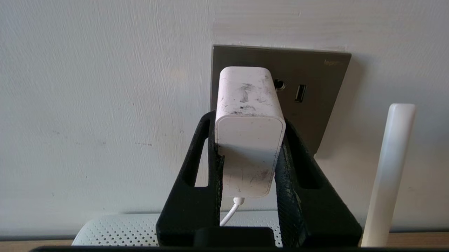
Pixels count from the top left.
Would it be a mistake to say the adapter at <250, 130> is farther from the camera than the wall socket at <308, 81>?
yes
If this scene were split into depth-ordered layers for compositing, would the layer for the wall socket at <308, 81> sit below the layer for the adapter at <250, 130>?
yes
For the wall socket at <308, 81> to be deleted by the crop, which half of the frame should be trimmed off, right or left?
right
